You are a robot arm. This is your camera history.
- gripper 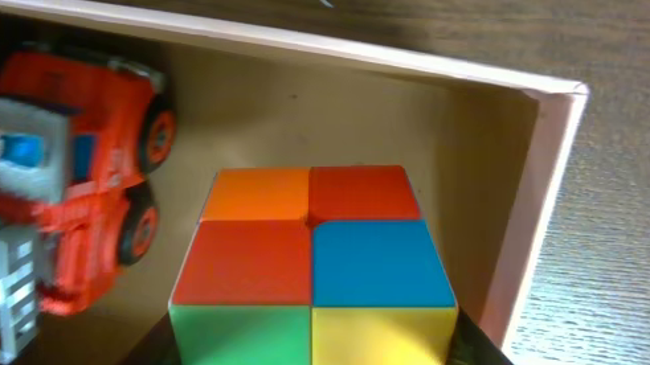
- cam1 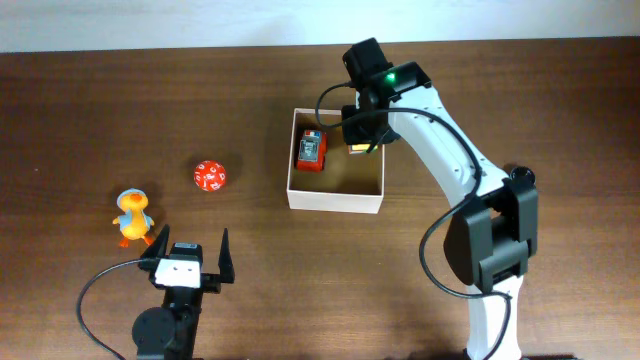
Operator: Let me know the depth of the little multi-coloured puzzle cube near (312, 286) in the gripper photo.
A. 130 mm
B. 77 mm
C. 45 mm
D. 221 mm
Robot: B
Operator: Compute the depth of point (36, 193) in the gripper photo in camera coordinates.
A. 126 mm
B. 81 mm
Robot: A
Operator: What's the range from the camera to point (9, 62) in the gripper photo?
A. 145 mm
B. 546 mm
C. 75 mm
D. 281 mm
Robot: A
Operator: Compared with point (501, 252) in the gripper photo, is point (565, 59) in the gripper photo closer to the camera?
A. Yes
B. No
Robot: B
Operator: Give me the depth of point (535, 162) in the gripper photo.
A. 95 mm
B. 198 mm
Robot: A
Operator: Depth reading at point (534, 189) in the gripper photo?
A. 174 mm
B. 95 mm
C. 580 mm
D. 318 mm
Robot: B
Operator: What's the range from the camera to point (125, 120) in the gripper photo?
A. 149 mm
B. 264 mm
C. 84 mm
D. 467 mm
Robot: A
